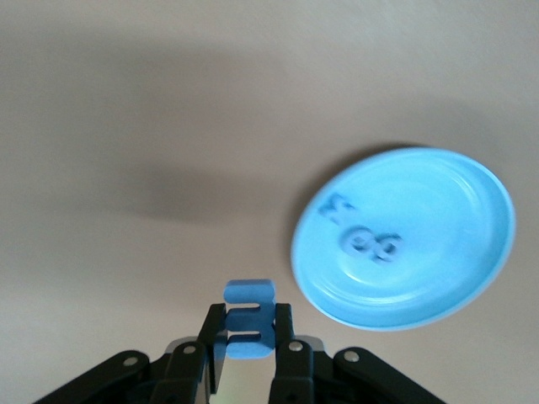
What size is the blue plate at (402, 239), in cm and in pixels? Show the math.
Real size ≈ 19.6 cm
Opposite edges: (297, 279), (510, 197)
Apparent size = √((510 − 297)² + (279 − 197)²) = 228 px
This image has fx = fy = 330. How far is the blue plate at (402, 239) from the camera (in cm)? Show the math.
Distance = focal length × real size ÷ apparent size = 330 × 19.6 ÷ 228 = 28.4 cm
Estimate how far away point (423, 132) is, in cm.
27.2
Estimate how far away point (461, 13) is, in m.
0.233
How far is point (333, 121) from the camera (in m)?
0.267
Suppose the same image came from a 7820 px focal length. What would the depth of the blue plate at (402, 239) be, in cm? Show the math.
Distance = focal length × real size ÷ apparent size = 7820 × 19.6 ÷ 228 = 672.2 cm
